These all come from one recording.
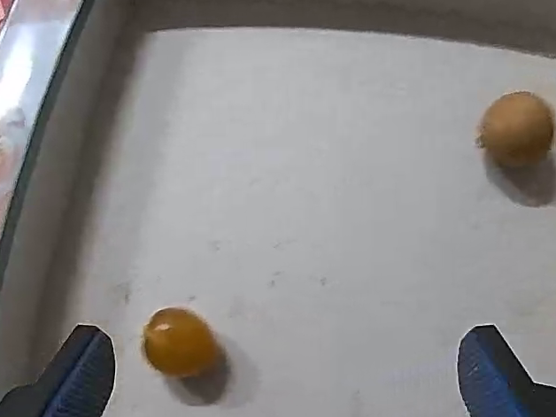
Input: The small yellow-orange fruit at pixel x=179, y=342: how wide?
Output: roughly 23 mm
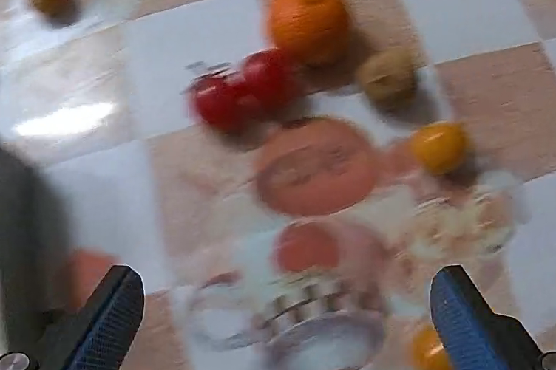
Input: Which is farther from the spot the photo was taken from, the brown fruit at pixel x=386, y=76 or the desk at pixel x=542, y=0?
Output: the desk
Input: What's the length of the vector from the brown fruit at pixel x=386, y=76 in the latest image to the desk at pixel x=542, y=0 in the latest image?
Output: roughly 119 mm
